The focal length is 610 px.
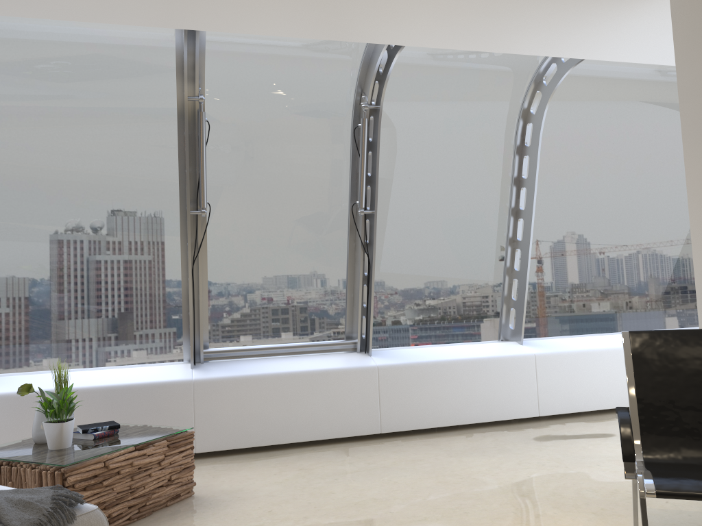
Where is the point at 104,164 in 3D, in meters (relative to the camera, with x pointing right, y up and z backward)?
(-1.96, 0.78, -4.82)

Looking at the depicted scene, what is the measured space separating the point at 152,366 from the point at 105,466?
6.10 ft

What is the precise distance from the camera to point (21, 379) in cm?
470

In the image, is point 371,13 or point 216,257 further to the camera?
point 216,257

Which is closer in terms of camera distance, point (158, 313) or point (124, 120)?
point (124, 120)

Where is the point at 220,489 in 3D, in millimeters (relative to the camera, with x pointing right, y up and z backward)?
(-850, -1474, -3955)

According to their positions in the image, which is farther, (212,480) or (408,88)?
(408,88)

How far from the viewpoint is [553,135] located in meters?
5.84

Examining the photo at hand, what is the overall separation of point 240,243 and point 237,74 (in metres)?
1.39

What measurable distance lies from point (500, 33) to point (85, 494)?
3707 millimetres

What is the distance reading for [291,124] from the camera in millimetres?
5148

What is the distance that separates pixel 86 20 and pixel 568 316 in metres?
5.10

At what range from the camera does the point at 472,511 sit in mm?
3312

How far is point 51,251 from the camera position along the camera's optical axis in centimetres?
484

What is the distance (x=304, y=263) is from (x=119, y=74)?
6.99 feet

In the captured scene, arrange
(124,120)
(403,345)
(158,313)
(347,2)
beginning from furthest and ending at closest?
(403,345), (158,313), (124,120), (347,2)

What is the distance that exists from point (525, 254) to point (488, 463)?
7.20 ft

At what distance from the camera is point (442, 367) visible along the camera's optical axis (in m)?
5.40

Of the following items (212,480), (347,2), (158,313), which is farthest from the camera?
(158,313)

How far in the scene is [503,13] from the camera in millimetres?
3744

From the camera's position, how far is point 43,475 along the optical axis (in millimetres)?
3066

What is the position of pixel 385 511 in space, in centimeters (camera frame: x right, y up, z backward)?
(19, -138, -338)

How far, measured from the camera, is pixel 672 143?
6.23 m
